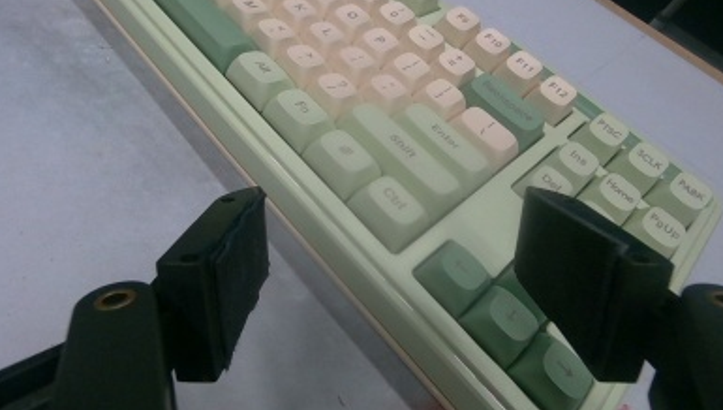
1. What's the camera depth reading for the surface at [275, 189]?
13.8 cm
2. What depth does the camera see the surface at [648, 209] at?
15.1 cm
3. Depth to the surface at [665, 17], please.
131.0 cm
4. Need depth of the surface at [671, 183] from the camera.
16.0 cm
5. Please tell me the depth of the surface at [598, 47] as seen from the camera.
31.1 cm
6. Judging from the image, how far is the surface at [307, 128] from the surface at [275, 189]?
2.3 cm
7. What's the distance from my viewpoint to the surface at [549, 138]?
17.3 cm
